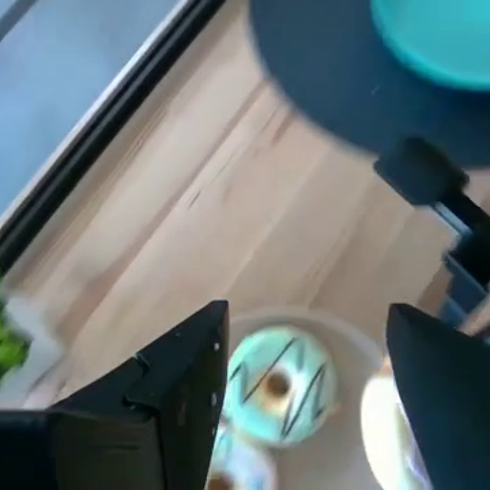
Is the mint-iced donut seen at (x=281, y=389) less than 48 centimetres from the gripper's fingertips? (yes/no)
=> yes
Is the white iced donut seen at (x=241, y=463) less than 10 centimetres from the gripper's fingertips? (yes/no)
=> no
